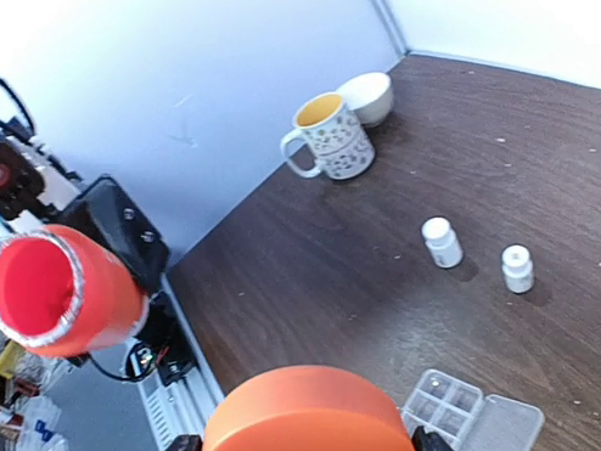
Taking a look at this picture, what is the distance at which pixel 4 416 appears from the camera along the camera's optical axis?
0.64 m

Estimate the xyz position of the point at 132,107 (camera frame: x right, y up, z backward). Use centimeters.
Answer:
(-30.0, 21.1, -67.5)

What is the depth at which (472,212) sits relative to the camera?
19.43 inches

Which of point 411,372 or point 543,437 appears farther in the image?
point 411,372

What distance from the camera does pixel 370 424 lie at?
0.246 ft

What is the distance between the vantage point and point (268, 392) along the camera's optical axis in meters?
0.08

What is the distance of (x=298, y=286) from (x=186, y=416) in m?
0.24

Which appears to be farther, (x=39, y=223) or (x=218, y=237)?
(x=218, y=237)

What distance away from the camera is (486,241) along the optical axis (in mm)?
457

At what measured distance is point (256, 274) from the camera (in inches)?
24.90

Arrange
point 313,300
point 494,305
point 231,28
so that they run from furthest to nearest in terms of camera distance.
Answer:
point 231,28 → point 313,300 → point 494,305

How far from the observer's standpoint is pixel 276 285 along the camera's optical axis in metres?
0.59

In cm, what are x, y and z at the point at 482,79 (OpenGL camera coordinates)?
(32.5, 26.3, -66.0)

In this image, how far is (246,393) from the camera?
84 mm

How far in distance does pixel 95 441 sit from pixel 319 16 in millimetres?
903

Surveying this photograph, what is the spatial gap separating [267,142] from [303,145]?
8.0 cm

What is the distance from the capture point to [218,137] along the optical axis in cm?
78.0

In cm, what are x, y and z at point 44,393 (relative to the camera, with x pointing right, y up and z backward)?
(-55.9, -36.2, -72.8)

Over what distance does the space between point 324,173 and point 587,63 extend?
489 mm

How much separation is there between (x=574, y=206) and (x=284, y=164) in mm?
535

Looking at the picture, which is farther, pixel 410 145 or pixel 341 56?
pixel 341 56

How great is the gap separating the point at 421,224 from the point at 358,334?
0.554 feet

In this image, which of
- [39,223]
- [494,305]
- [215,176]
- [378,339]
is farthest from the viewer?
[215,176]
